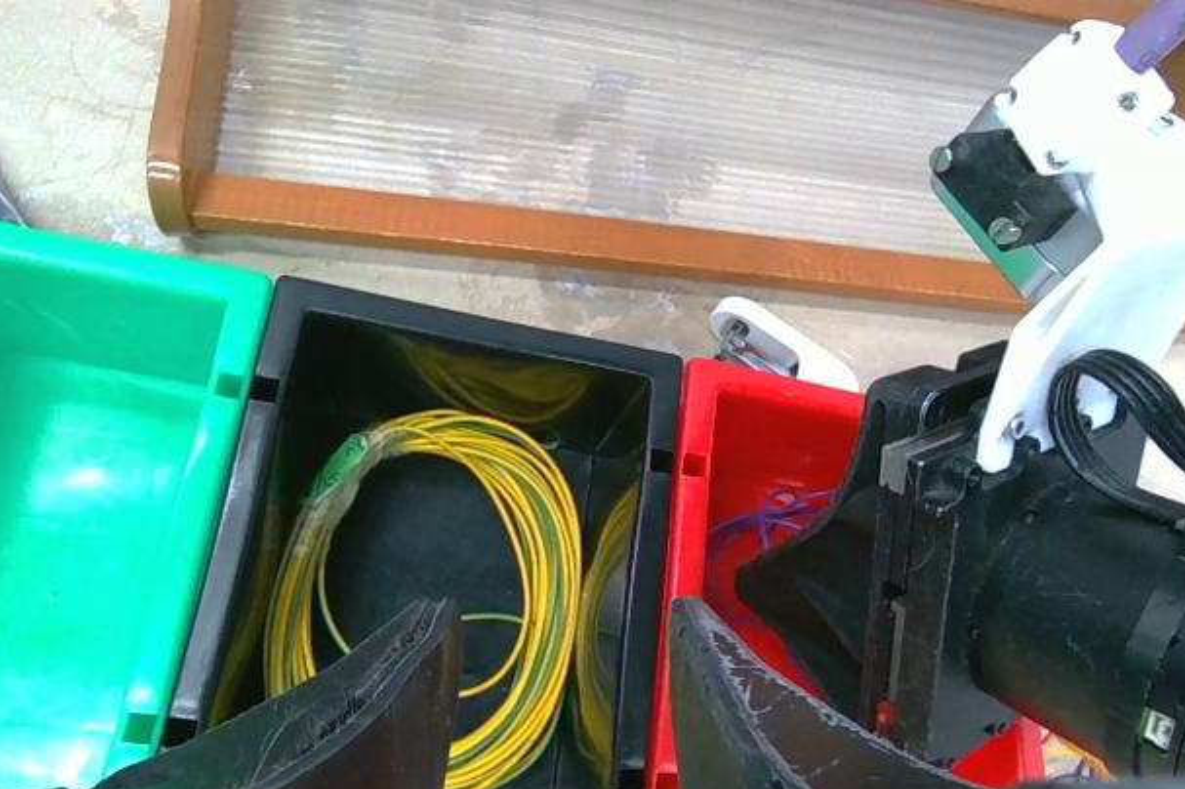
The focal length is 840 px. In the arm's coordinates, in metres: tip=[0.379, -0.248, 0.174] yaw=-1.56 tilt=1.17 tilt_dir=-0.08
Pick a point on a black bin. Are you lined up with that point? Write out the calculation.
Black bin: pixel (371, 360)
Spot straight below the gripper: (488, 690)
Error right in the image ~ -0.044 m
Error up in the image ~ 0.090 m
Image right, in the arm's axes = (cos(yaw), sin(yaw)) = (cos(-1.56), sin(-1.56)) = (0.011, -1.000)
Image up, in the arm's axes = (-sin(yaw), cos(yaw)) = (1.000, 0.011)
Move = error right * image right + error up * image up = -0.044 * (0.011, -1.000) + 0.090 * (1.000, 0.011) = (0.090, 0.045) m
Goal = tip + move = (0.379, -0.248) + (0.090, 0.045) = (0.469, -0.203) m
Length of the move = sqrt(0.090**2 + 0.045**2) = 0.101 m
Lined up (within 0.02 m)? 0.101 >= 0.02, so no
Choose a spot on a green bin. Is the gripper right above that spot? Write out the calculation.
Green bin: pixel (10, 366)
Spot straight below the gripper: (488, 690)
Error right in the image ~ -0.165 m
Error up in the image ~ 0.101 m
Image right, in the arm's axes = (cos(yaw), sin(yaw)) = (cos(-1.56), sin(-1.56)) = (0.011, -1.000)
Image up, in the arm's axes = (-sin(yaw), cos(yaw)) = (1.000, 0.011)
Move = error right * image right + error up * image up = -0.165 * (0.011, -1.000) + 0.101 * (1.000, 0.011) = (0.099, 0.166) m
Goal = tip + move = (0.379, -0.248) + (0.099, 0.166) = (0.478, -0.082) m
Length of the move = sqrt(0.099**2 + 0.166**2) = 0.193 m
Lined up (within 0.02 m)? 0.193 >= 0.02, so no
